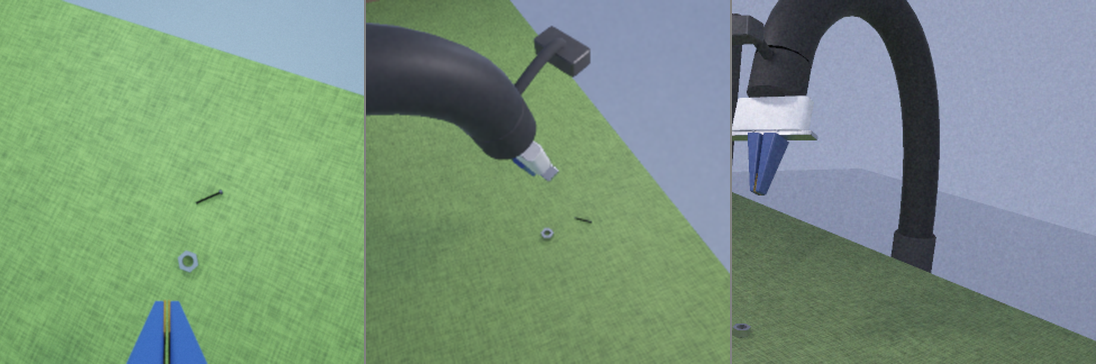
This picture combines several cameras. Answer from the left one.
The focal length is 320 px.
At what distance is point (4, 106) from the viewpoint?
0.403m

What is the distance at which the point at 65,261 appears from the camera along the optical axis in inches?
13.99

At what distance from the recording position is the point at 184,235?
34.5 cm

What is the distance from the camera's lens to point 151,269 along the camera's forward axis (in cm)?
34.3

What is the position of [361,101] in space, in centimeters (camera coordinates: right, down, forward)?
(19.4, -8.7, 35.0)

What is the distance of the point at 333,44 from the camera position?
1177mm

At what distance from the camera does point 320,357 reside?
309 mm

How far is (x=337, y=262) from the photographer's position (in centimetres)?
32.3

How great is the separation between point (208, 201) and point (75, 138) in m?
0.178

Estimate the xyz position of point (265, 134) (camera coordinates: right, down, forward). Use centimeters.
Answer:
(9.3, -5.3, 35.6)

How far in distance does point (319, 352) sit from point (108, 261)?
0.759 ft

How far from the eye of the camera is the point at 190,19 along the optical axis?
4.152 feet

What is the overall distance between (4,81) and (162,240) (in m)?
0.296

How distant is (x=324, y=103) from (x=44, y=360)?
16.33 inches

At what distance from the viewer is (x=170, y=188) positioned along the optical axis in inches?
14.05

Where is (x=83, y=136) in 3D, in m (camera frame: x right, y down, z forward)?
(-0.120, -0.055, 0.381)

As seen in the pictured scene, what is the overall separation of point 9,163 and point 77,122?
9.9cm
